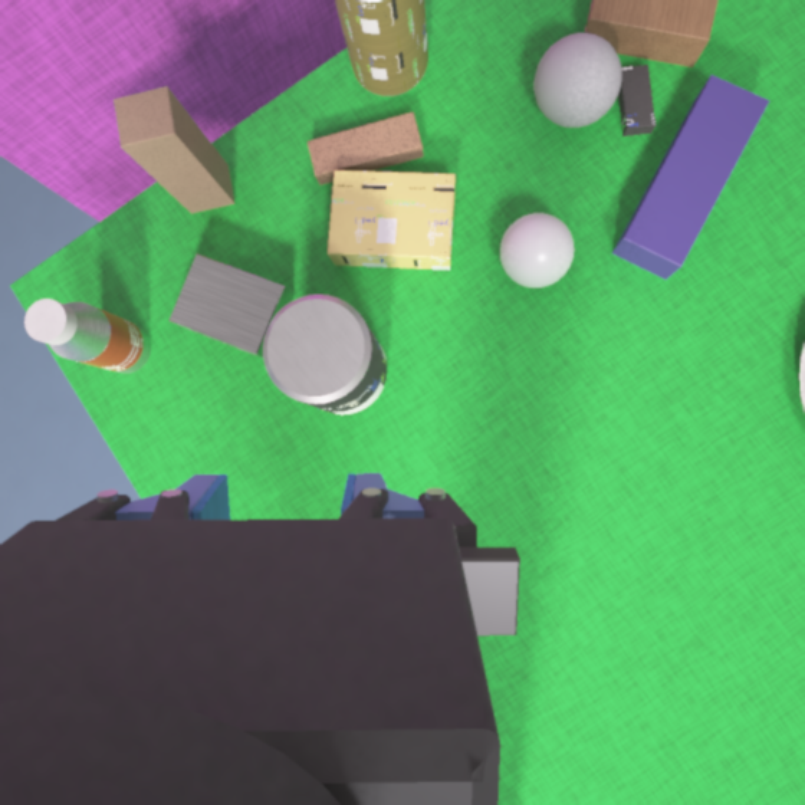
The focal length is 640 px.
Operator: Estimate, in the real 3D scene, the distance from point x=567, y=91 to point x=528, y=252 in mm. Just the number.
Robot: 127
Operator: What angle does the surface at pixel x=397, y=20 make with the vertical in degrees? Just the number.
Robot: 0
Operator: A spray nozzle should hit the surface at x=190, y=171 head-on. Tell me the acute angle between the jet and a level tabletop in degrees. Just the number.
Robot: 0
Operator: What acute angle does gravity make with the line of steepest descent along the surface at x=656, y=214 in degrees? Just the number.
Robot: 90
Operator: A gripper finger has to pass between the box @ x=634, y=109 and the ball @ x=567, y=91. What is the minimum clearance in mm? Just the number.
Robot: 11
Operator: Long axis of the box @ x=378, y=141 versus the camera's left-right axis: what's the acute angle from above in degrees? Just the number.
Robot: 14
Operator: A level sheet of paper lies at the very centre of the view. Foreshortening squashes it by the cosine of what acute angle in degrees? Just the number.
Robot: 7
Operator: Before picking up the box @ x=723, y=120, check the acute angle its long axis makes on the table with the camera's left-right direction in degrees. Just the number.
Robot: 61
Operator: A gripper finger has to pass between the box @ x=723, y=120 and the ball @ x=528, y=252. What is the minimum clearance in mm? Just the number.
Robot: 36
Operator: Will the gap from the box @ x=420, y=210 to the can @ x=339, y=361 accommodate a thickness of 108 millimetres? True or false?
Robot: False
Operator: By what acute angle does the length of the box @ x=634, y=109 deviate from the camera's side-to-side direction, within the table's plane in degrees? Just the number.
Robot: 85
